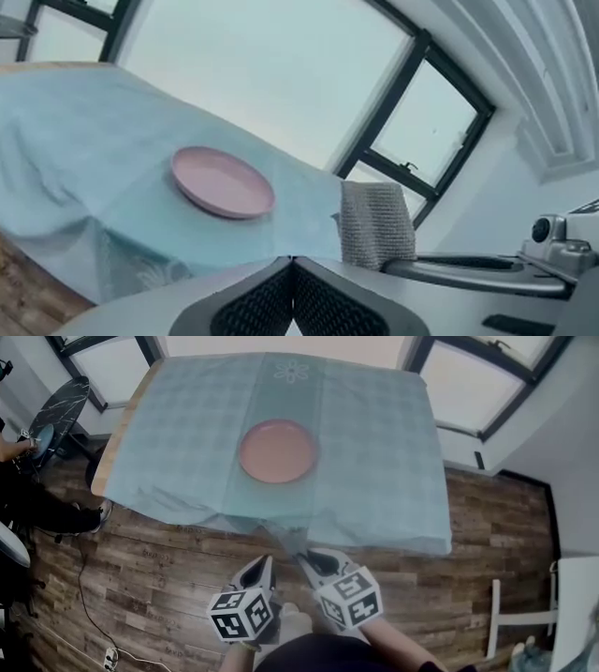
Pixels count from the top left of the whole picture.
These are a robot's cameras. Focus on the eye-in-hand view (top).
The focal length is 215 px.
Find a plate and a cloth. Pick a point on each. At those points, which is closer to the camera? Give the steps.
Plate: at (221, 181), depth: about 49.7 cm
Cloth: at (375, 223), depth: about 12.1 cm
Compare the depths: 12.1 < 49.7
Closer to the camera: cloth
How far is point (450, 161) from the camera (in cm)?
153.2
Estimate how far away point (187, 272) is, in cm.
26.9
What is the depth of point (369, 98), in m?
1.34
